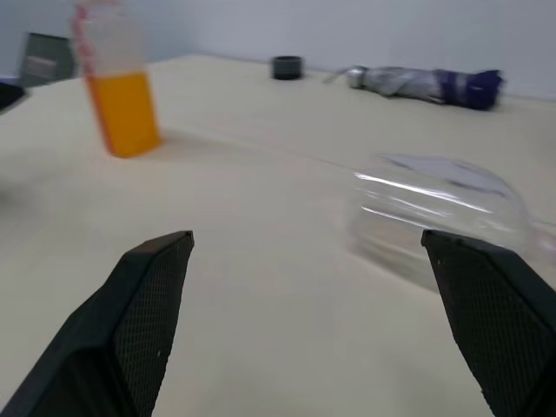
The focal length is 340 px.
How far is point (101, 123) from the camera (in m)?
0.361
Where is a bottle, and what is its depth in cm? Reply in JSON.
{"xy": [107, 35], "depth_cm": 32.5}
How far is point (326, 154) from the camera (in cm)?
36.8
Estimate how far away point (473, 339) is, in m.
0.077
